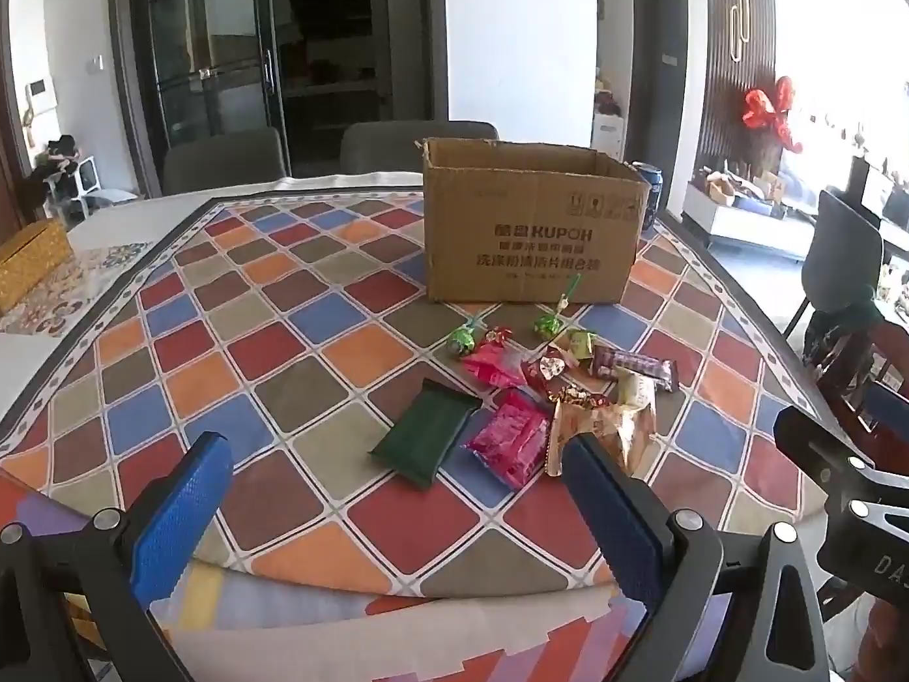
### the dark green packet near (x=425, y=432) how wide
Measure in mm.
That'd be about 46 mm.

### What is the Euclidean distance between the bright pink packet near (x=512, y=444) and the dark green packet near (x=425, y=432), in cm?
Close to 6.5 cm.

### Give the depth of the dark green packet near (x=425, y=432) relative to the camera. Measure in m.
About 0.292 m.

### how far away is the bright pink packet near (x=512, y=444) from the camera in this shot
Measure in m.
0.270 m, roughly.

